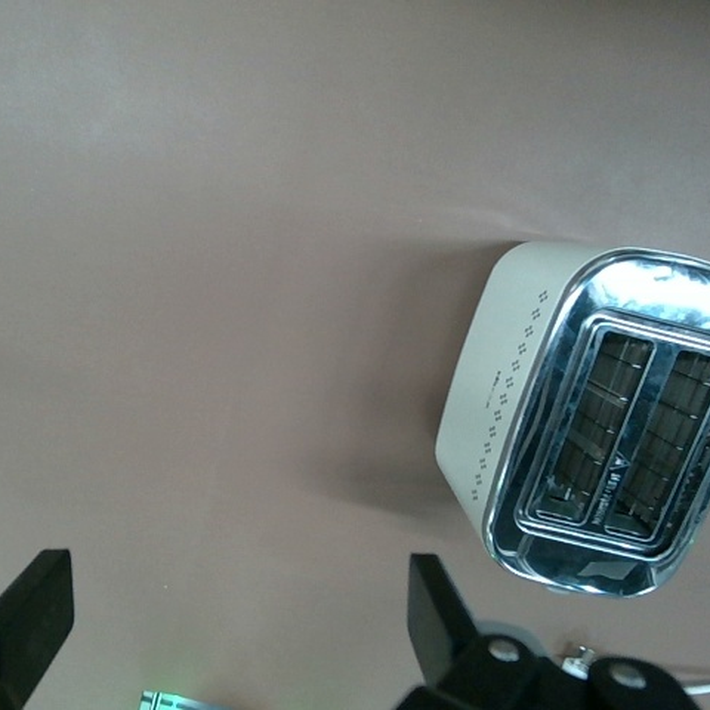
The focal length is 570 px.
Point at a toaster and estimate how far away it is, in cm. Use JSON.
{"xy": [596, 410], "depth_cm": 41.1}
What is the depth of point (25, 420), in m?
0.587
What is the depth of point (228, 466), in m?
0.594
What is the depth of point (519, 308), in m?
0.437
